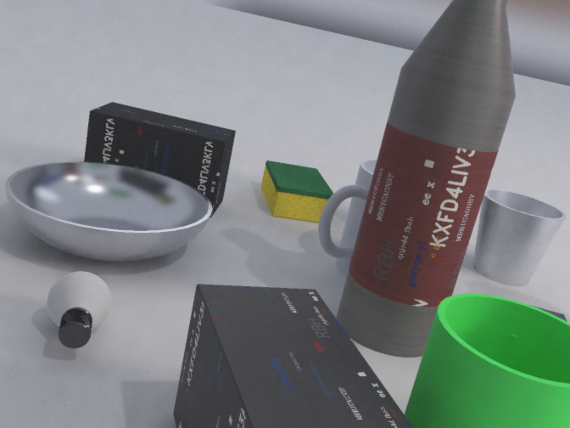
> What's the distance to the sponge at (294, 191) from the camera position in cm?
Depth: 65.4 cm.
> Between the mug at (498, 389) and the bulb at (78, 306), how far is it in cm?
It comes to 23.5 cm.
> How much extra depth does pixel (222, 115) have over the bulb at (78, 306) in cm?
Something like 71.4 cm.
